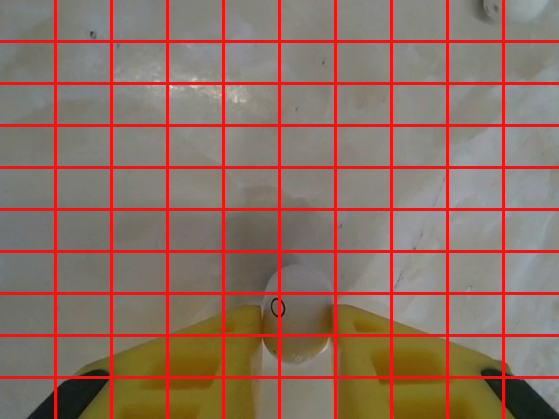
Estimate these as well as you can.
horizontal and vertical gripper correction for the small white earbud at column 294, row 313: Left: 0.0 cm, up: 0.7 cm
